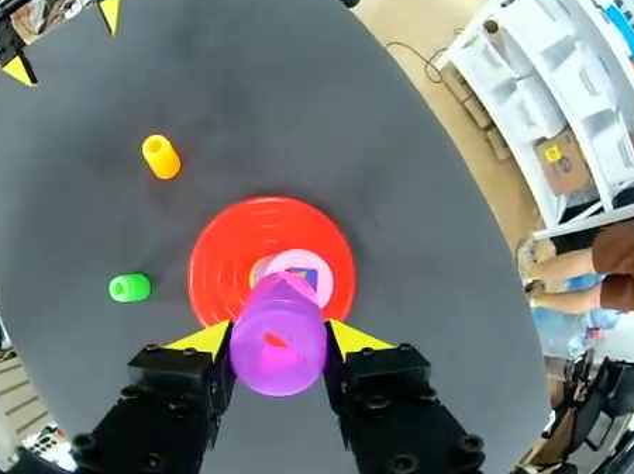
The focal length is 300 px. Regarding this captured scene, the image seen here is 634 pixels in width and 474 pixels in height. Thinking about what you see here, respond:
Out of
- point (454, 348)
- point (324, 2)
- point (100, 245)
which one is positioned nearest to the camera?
point (100, 245)

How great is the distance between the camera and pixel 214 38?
326mm

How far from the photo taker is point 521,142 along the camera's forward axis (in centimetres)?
118.6

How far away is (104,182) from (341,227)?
279mm

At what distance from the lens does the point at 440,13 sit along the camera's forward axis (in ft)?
4.74

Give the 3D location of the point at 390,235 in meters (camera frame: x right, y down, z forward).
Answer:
(0.086, -0.001, 0.342)

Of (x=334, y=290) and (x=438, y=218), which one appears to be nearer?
(x=334, y=290)

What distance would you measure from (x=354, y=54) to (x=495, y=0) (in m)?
1.13

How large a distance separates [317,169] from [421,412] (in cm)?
29.5

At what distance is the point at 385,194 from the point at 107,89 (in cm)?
38.8

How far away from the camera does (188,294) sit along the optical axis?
28.4 cm

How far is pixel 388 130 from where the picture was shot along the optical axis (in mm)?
361

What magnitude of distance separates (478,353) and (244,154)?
40.2cm

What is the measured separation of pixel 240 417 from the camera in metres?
0.28

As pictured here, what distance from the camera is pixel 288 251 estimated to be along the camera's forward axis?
0.956 feet

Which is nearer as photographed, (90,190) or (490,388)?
(90,190)

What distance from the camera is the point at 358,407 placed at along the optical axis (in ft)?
0.23

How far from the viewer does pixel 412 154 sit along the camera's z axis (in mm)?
364

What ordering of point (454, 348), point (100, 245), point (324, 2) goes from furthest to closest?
point (324, 2) > point (454, 348) > point (100, 245)

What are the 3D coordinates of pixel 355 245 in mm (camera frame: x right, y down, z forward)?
(43, 10, 330)

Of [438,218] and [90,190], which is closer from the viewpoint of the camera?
[90,190]

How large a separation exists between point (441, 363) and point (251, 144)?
357 mm

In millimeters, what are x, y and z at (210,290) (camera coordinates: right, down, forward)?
(-100, 52, 269)
